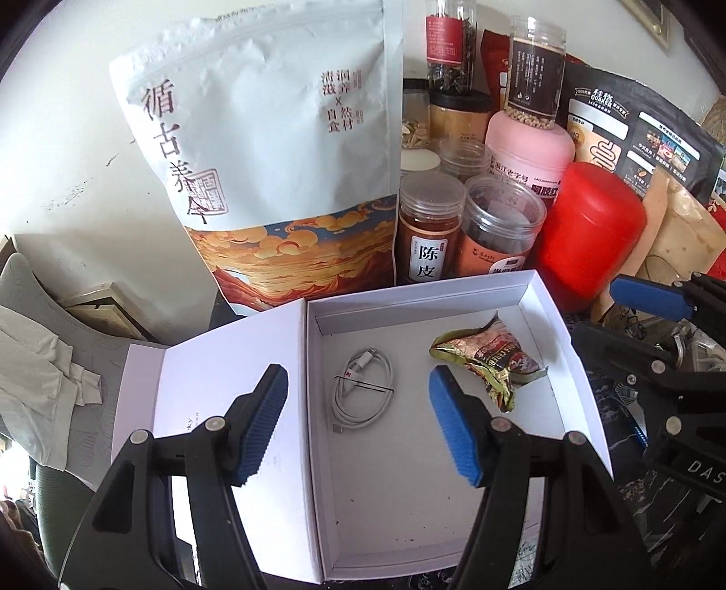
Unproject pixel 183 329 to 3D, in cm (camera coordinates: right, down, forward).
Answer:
(-51.3, 11.0, 69.6)

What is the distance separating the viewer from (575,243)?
208mm

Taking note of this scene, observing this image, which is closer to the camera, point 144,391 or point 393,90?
point 393,90

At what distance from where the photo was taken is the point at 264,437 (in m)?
0.082

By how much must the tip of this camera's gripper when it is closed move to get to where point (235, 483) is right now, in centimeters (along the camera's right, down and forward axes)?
(-3.4, 1.8, -7.3)

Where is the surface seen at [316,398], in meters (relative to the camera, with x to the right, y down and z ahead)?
(-0.034, 0.085, 0.210)

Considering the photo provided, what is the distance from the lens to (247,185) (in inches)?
6.55

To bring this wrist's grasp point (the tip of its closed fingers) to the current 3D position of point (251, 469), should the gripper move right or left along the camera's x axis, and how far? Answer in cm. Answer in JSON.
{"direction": "left", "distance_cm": 3.2}

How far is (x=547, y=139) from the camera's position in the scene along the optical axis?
7.95 inches

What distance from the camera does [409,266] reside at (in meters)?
0.277

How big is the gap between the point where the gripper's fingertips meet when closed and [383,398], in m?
0.124

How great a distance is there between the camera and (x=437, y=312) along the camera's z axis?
27.0cm

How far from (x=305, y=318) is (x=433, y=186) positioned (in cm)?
15.9

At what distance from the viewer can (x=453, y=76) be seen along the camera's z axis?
0.771ft

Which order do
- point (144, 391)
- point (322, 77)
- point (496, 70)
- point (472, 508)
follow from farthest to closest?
point (144, 391)
point (496, 70)
point (472, 508)
point (322, 77)

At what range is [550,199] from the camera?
244 mm

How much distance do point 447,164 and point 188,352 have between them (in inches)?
13.71

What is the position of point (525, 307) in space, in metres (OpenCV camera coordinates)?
(0.181, 0.017, 0.264)

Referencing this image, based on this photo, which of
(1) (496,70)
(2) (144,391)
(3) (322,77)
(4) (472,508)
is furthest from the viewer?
(2) (144,391)

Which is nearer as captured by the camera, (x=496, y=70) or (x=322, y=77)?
(x=322, y=77)

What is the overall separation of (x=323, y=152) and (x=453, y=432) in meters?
0.163

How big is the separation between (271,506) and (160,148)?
261 millimetres

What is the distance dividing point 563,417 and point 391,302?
208 mm

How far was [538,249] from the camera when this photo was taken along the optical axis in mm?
266

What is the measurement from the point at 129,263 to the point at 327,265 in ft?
1.826

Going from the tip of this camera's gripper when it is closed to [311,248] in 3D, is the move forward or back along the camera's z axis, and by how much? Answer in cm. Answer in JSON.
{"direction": "forward", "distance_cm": 7.8}

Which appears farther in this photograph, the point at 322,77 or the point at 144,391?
the point at 144,391
